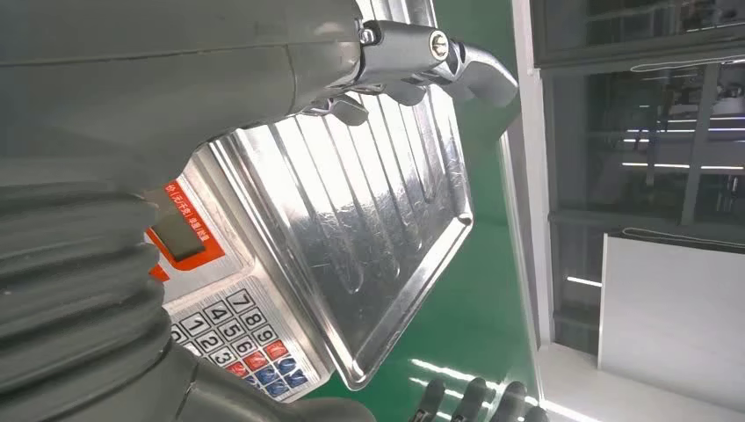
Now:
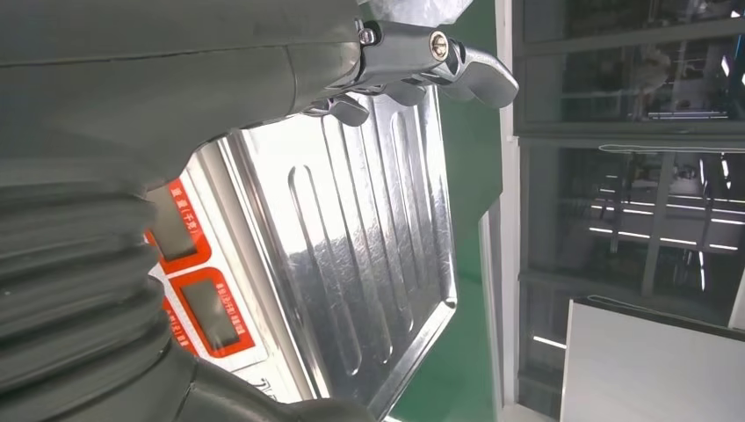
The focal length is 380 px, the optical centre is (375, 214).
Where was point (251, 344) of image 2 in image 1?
[224, 250]
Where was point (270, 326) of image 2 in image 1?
[242, 229]
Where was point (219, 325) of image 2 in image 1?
[181, 228]
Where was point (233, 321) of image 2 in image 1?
[196, 223]
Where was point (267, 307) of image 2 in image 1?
[235, 206]
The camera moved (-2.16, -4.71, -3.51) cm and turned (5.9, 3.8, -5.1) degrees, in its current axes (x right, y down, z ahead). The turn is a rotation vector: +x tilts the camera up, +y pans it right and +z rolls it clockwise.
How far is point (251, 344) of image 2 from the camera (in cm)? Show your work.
Same point in image 1: (224, 250)
Lens distortion: small
Corrected for the turn = (224, 250) rotated by (-5.9, -3.8, 5.1) degrees = (187, 276)
Parallax in y = 276 - 344 = -68 px
Pixels from centre = 276 - 214 = 62 px
Depth = (focal length · move down - pixels from centre · move ahead) / parallax = (380 · (-4.71) - 62 · (-3.51)) / (-68) = (-1789.8 - (-217.62)) / (-68) = -1572.18 / (-68) = 23.1 cm
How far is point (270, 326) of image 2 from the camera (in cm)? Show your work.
Same point in image 1: (242, 229)
Lens distortion: small
Corrected for the turn = (242, 229) rotated by (-5.9, -3.8, 5.1) degrees = (209, 256)
Parallax in y = 256 - 326 = -70 px
Pixels from centre = 256 - 214 = 42 px
Depth = (focal length · move down - pixels from centre · move ahead) / parallax = (380 · (-4.71) - 42 · (-3.51)) / (-70) = (-1789.8 - (-147.42)) / (-70) = -1642.38 / (-70) = 23.5 cm
